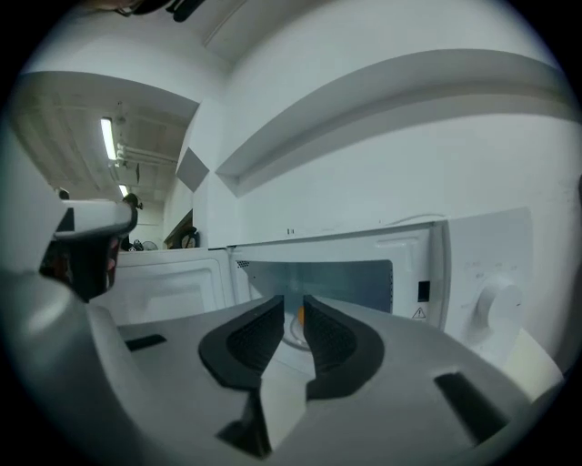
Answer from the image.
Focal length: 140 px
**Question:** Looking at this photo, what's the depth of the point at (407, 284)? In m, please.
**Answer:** 0.112

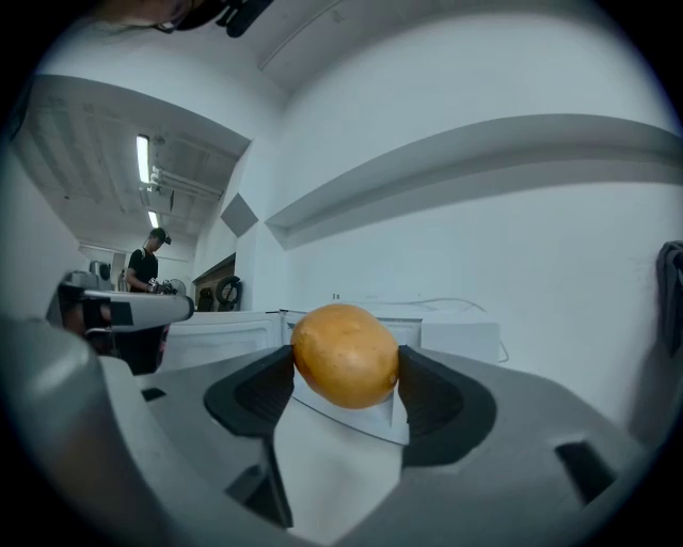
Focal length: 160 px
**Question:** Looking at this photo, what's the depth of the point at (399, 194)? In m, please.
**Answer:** 0.567

